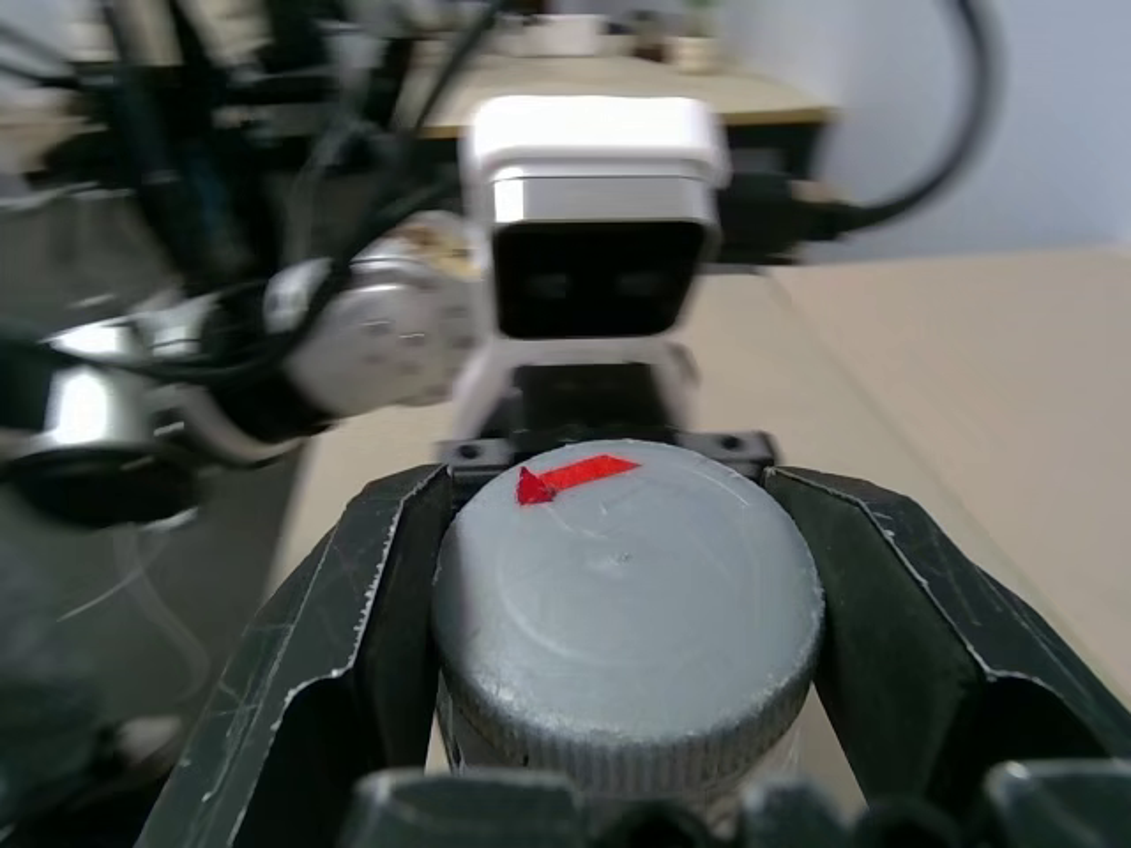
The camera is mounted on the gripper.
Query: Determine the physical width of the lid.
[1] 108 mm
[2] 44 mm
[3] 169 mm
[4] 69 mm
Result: 2
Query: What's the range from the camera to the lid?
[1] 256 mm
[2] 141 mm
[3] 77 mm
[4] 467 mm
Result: 3
